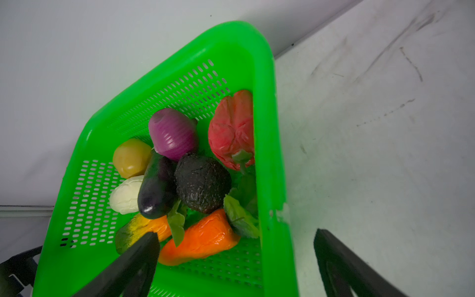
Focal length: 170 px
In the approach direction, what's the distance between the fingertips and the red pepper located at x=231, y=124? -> 93 millimetres
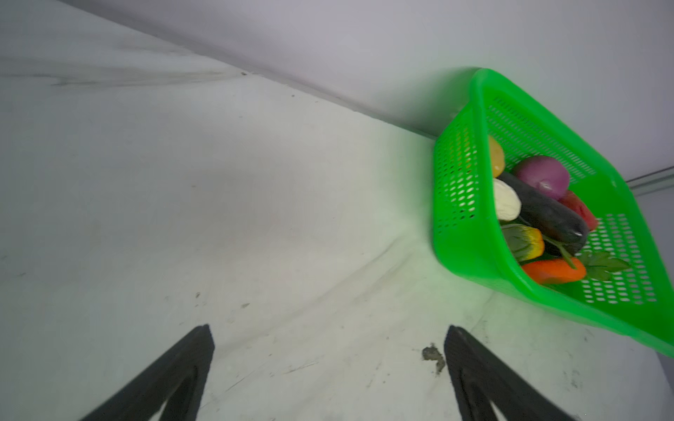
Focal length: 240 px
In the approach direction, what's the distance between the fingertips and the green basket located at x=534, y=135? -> 295 millimetres
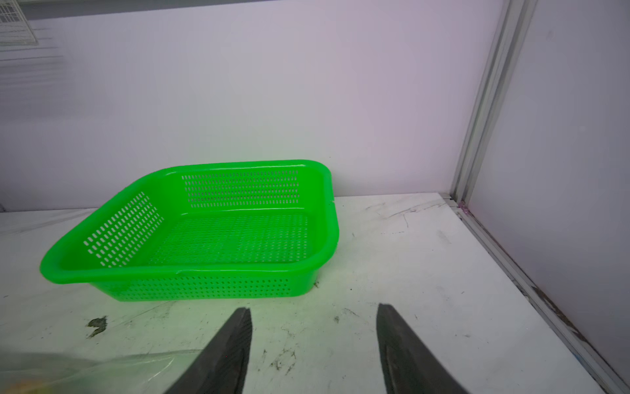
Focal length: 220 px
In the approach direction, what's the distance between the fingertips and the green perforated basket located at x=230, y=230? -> 297 millimetres
